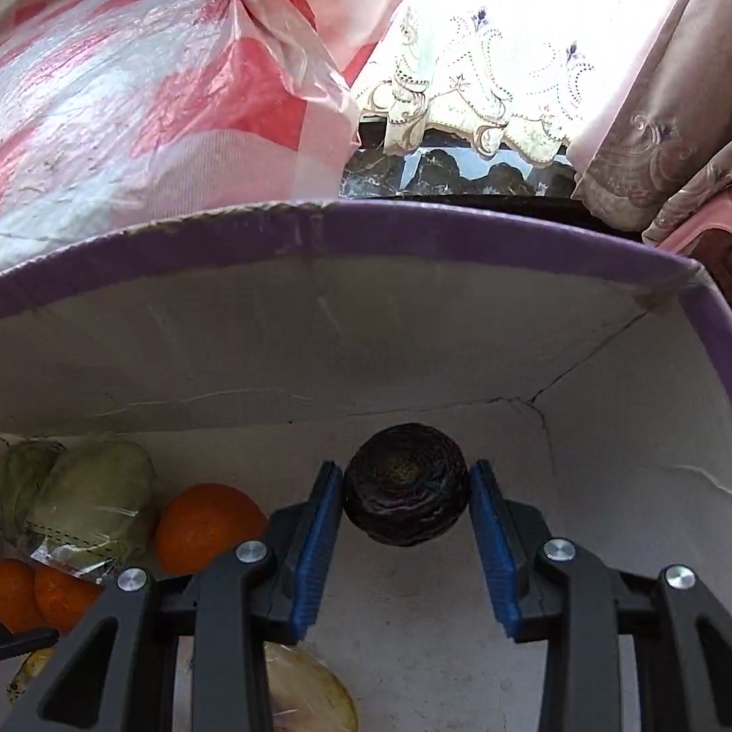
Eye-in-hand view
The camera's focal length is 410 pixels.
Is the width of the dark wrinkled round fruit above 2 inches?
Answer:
No
